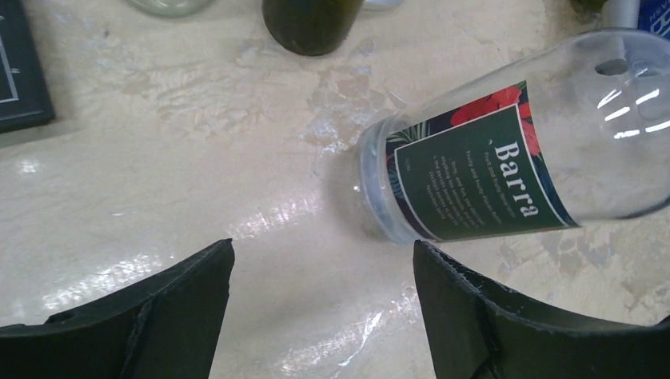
camera to the spot at 106,274 distance pls
[1] 28.9 inches
[2] 8.3 inches
[3] 53.9 inches
[4] 15.5 inches
Answer: [2] 8.3 inches
camera to the spot at 433,137 distance pls
[1] 7.0 inches
[2] 11.8 inches
[3] 2.5 inches
[4] 4.2 inches
Answer: [1] 7.0 inches
camera to the spot at 17,73 distance pls
[1] 53.0 inches
[2] 8.0 inches
[3] 15.1 inches
[4] 28.3 inches
Answer: [2] 8.0 inches
